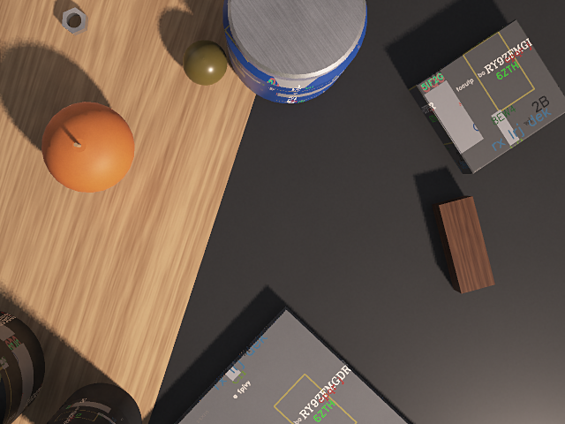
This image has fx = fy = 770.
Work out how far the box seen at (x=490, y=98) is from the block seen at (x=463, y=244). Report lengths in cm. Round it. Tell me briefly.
Between the box seen at (x=490, y=98) and the block seen at (x=463, y=244), the distance is 10 centimeters.
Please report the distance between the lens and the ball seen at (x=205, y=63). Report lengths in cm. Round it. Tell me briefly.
The camera sees the ball seen at (x=205, y=63) at a depth of 52 centimeters.
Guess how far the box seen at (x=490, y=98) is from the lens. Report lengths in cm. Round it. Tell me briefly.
From where the picture was taken, the box seen at (x=490, y=98) is about 54 centimeters away.
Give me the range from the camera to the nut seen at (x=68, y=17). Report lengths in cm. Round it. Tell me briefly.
From the lens, the nut seen at (x=68, y=17) is about 54 centimeters away.
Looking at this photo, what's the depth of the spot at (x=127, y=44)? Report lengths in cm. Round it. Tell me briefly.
The camera is separated from the spot at (x=127, y=44) by 55 centimeters.
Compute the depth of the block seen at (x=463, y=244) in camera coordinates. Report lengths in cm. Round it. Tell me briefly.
The camera sees the block seen at (x=463, y=244) at a depth of 55 centimeters.
